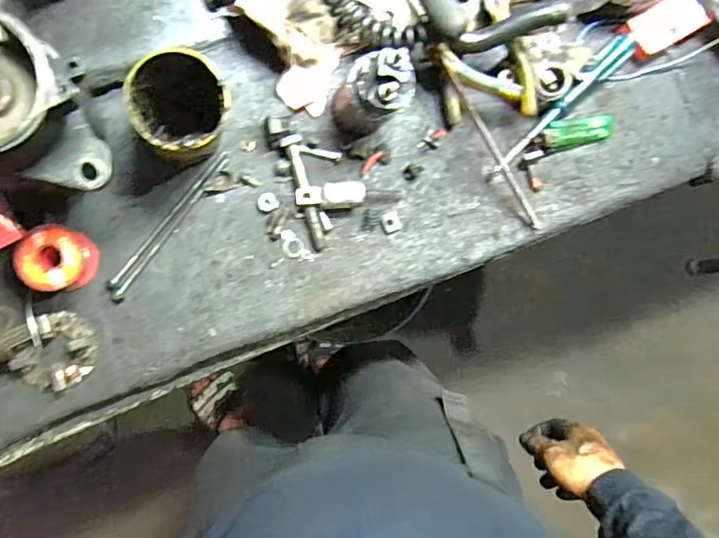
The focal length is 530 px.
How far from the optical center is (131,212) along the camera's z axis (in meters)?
0.475

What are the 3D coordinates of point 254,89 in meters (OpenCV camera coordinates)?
(-0.102, -0.172, 0.499)

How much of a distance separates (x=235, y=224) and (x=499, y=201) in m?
0.268

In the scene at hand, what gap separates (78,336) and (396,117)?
368 millimetres

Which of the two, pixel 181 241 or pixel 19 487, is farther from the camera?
pixel 19 487

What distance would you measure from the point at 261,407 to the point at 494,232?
0.797 m

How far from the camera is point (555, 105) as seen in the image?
0.559m

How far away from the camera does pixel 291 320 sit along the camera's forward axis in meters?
0.506

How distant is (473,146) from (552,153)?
0.080 metres

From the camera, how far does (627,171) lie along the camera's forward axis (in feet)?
1.952

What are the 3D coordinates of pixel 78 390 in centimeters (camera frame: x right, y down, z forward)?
(-25.6, 11.0, 45.4)

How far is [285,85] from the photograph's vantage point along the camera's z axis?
496 millimetres

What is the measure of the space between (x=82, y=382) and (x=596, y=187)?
541 mm

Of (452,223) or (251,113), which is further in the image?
(452,223)

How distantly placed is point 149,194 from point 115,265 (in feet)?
0.238

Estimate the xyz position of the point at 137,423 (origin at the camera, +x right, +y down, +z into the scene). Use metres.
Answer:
(-0.495, 0.342, 1.129)

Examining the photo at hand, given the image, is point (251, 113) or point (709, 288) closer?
point (251, 113)

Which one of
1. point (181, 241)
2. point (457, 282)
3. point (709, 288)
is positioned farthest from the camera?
point (709, 288)

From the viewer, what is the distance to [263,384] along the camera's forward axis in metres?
1.186

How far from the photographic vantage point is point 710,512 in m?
1.604

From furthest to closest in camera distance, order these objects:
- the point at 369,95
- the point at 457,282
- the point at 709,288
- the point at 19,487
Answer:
1. the point at 709,288
2. the point at 457,282
3. the point at 19,487
4. the point at 369,95

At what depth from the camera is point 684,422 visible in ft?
5.516

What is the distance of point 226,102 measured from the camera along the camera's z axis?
39.0cm
